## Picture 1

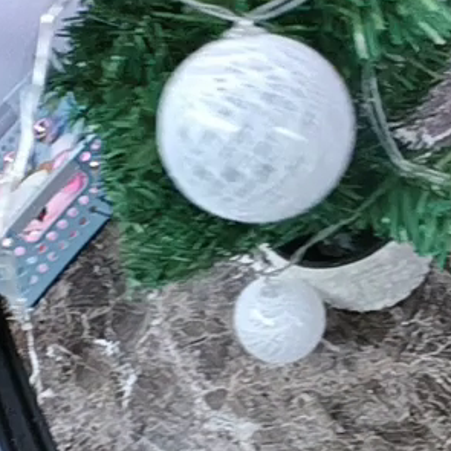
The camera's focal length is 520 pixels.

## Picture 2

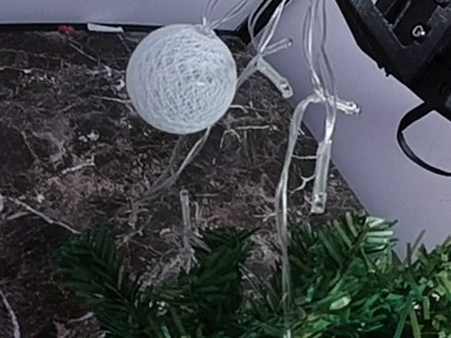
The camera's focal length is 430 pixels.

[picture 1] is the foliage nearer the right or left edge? Right
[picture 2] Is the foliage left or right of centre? Right
